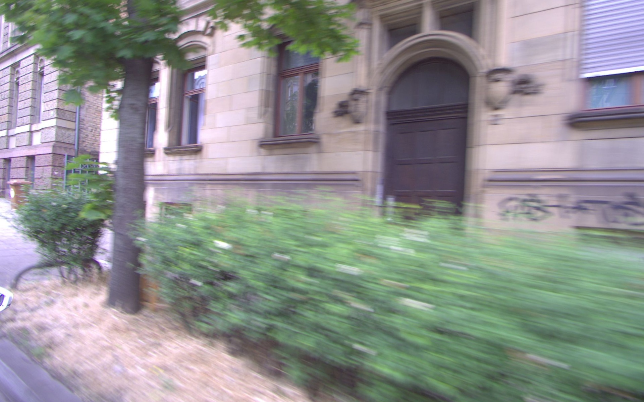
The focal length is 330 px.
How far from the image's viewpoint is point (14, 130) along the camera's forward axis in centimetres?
1290

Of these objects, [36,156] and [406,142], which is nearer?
[406,142]

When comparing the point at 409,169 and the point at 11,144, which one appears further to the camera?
the point at 11,144

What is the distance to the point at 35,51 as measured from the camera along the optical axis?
2.45 metres

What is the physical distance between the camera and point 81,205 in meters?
3.61

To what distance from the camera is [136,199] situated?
308 cm

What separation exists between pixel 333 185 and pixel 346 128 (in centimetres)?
90

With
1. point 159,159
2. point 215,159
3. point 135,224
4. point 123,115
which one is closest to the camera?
point 135,224

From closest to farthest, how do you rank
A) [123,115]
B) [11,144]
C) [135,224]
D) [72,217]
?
[135,224], [123,115], [72,217], [11,144]

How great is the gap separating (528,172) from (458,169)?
94 centimetres

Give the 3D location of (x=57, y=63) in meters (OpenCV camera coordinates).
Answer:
(-2.10, -1.11, 2.62)

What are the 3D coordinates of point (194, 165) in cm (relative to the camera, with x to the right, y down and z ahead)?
(-281, -94, 719)

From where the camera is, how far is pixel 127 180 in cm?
302

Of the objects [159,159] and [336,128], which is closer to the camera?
[336,128]

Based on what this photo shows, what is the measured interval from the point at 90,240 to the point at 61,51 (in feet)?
6.97

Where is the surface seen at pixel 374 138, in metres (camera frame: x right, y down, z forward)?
(0.79, -1.06, 5.10)

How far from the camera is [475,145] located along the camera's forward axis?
438cm

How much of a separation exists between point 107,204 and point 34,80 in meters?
13.0

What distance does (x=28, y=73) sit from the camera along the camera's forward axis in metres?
12.2

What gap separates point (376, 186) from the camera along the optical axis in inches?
202

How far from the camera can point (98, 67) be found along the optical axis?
2.81m

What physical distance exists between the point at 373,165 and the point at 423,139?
84 cm

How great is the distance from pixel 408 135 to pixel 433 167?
63 centimetres
